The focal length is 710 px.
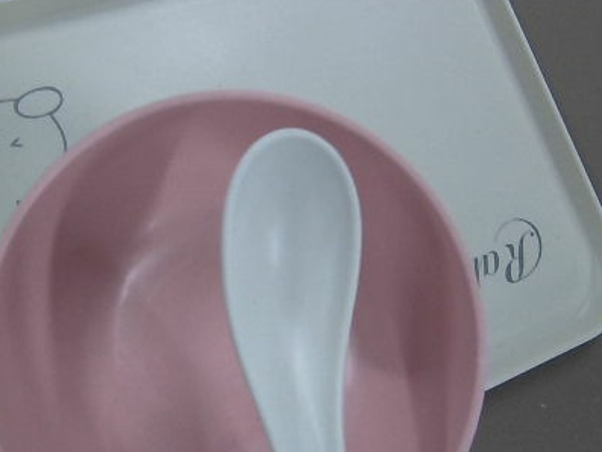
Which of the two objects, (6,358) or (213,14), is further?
(213,14)

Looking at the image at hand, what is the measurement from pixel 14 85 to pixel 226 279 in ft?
0.571

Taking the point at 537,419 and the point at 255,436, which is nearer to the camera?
the point at 255,436

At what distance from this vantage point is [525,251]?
0.338m

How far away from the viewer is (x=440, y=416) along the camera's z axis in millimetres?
203

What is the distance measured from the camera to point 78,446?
0.202 metres

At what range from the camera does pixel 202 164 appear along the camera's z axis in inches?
8.52

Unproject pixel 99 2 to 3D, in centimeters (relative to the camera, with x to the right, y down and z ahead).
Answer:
(-8.7, -9.6, 30.3)

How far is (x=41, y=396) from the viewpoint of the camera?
0.636ft

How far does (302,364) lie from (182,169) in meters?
0.082

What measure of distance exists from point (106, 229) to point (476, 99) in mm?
207

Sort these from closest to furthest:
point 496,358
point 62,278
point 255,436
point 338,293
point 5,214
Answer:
point 338,293, point 62,278, point 255,436, point 5,214, point 496,358

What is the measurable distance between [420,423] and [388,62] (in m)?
0.189

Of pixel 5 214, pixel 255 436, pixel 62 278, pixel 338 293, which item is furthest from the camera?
pixel 5 214

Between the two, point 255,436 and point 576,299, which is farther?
point 576,299

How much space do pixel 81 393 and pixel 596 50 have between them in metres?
0.313

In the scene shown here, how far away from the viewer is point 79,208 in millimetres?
199

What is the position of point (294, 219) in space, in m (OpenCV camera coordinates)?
(-0.002, -0.002, 0.173)

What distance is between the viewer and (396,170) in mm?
203

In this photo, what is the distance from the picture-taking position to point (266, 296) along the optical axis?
165 mm

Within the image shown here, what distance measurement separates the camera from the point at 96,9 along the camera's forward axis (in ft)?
0.994

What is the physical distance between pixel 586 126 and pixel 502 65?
2.13 inches

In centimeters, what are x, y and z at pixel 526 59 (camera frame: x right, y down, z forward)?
(11.1, -8.2, 35.3)
